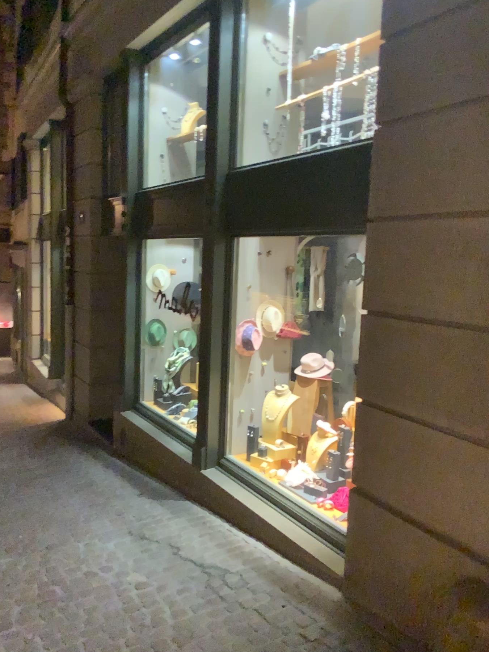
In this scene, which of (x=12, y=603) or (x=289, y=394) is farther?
(x=289, y=394)

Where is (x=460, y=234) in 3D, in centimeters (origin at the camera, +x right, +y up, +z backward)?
(92, 39, -245)

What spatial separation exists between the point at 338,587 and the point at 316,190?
2302 millimetres

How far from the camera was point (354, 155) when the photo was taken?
330 cm

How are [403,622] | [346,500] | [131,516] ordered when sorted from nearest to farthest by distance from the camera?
[403,622] → [346,500] → [131,516]

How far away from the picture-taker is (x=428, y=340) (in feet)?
8.62

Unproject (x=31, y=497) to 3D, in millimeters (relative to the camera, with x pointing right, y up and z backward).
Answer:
(-1747, -1408, -4729)

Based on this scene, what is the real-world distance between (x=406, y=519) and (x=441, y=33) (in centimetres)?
222

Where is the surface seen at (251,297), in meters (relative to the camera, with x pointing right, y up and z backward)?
(0.06, 0.24, -4.79)

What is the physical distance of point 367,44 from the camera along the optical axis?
3.72 m

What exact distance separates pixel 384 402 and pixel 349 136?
6.01 feet

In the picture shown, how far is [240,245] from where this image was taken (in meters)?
4.65

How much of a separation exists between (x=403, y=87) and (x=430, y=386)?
1.40 m

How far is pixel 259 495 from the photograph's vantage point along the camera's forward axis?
4200mm

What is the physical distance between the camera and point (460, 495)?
8.17 ft

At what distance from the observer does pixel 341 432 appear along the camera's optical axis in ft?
14.6

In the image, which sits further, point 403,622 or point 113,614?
point 113,614

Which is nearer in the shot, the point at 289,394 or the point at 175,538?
the point at 175,538

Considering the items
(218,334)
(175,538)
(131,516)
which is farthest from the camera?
(218,334)

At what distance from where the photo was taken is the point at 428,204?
260 cm

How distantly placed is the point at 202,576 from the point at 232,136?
10.2 feet

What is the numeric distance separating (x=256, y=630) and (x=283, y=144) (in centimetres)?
356

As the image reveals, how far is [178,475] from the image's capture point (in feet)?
15.9
